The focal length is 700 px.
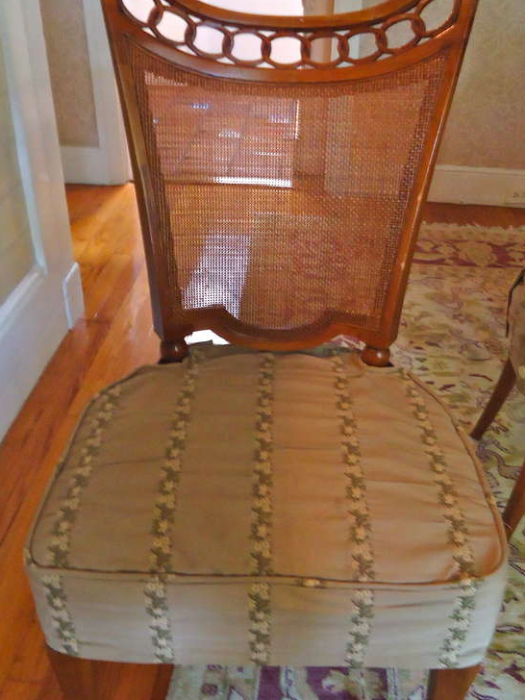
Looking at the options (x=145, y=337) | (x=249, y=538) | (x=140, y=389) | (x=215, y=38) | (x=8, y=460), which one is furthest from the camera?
(x=215, y=38)

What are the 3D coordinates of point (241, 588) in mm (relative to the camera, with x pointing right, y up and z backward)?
(-23, -260, -750)

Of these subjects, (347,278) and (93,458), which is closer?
(93,458)

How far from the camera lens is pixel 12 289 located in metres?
1.84

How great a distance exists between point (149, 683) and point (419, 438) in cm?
64

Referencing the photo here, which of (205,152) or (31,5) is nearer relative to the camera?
(205,152)

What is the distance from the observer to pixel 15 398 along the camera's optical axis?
5.95 ft

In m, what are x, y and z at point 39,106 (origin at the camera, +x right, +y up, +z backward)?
(-0.58, 0.63, -1.91)

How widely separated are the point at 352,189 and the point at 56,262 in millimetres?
1228

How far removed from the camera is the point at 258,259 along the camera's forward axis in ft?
3.75

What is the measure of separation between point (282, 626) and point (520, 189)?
2852 millimetres

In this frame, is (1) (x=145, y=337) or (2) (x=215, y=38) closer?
(1) (x=145, y=337)

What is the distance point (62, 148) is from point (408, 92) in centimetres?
271

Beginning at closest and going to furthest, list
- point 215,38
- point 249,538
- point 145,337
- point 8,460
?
point 249,538, point 8,460, point 145,337, point 215,38

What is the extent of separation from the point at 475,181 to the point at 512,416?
167cm

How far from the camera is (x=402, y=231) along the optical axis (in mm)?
1089

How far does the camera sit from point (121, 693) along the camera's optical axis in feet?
3.74

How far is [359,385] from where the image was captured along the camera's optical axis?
1048 mm

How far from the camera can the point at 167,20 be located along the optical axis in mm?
4923

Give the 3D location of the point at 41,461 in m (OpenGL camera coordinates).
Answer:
(-0.52, -0.26, -1.66)

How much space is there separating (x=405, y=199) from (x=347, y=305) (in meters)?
0.19

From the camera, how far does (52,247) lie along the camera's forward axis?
6.69 ft

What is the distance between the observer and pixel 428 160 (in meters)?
1.05
